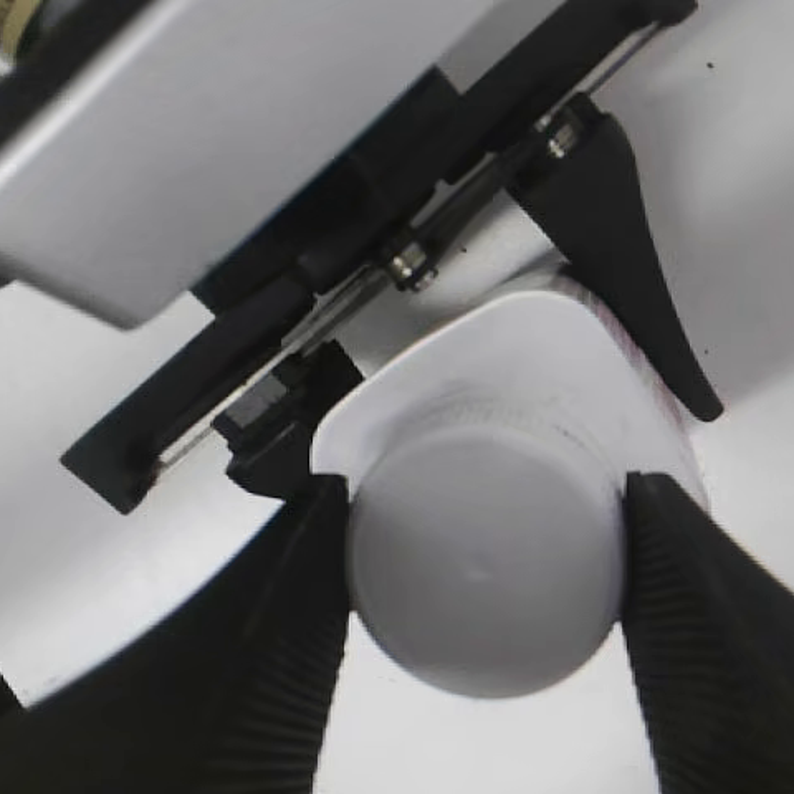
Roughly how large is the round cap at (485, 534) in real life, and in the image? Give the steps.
Real size ~ 3.7 cm
Endpoints: (480, 418), (493, 697)
Apparent size = sqrt((493 - 480)**2 + (697 - 418)**2) = 279 px
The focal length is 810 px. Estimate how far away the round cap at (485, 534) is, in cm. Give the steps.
Depth = focal length * real size / apparent size = 810 * 3.7 / 279 = 10.7 cm
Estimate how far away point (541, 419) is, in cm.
10.9
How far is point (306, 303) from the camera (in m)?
0.152
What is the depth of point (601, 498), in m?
0.103
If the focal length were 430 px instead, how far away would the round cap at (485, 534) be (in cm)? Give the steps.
Depth = focal length * real size / apparent size = 430 * 3.7 / 279 = 5.7 cm
